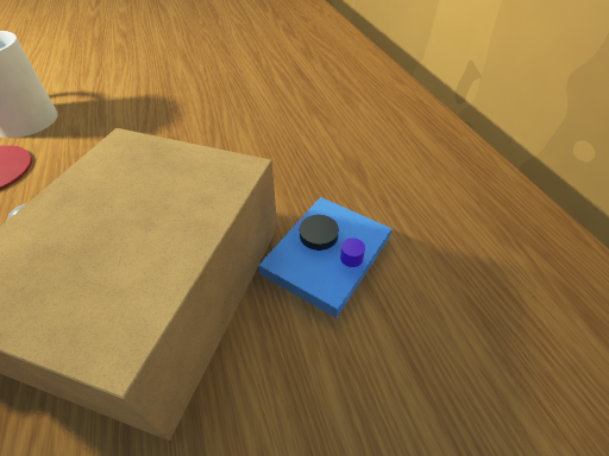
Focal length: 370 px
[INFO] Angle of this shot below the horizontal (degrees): 48
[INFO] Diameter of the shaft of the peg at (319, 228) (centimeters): 3.8
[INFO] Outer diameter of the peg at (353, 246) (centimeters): 2.1
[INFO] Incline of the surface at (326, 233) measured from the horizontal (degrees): 0
